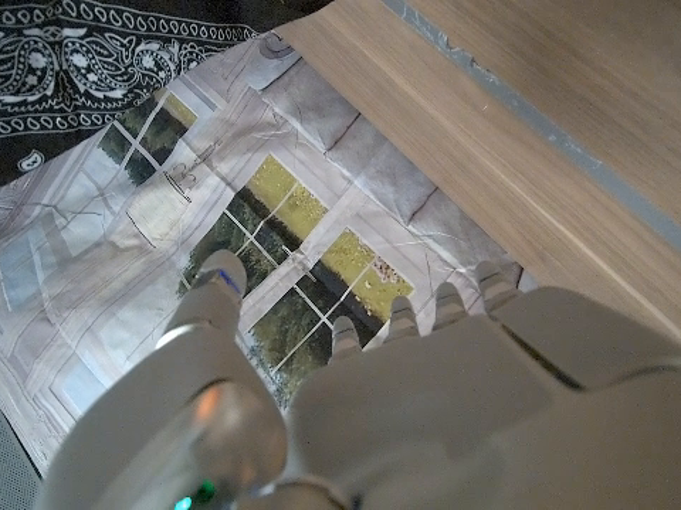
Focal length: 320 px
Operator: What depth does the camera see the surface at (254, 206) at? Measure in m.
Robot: I'd say 0.573 m.
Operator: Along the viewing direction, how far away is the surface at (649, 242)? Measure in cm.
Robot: The depth is 23.4 cm.
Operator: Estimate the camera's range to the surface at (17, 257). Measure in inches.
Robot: About 26.8 in from the camera.
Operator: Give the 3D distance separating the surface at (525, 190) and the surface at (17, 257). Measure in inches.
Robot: Roughly 36.9 in.
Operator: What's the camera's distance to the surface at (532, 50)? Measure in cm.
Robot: I'd estimate 19.8 cm.
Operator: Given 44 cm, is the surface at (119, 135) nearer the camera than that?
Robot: No.
